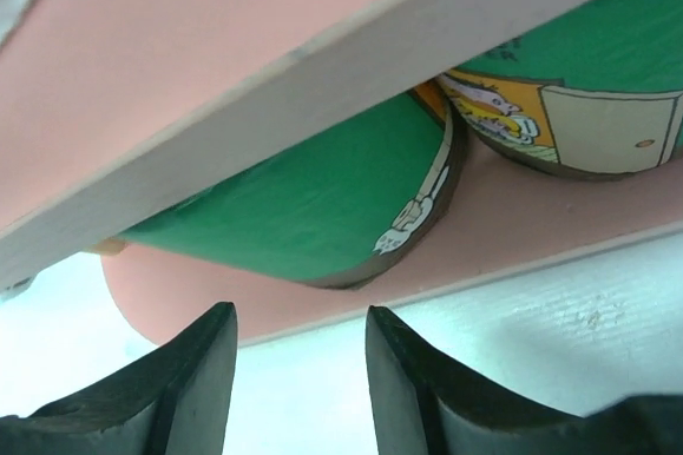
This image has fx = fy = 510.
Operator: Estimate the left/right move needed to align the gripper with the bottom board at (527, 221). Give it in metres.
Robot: Right: 0.086 metres.
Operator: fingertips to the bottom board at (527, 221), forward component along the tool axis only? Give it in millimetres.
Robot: Approximately 52 millimetres.
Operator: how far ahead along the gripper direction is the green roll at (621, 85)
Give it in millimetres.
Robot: Approximately 19 millimetres.
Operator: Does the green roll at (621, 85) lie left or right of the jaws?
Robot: Right.
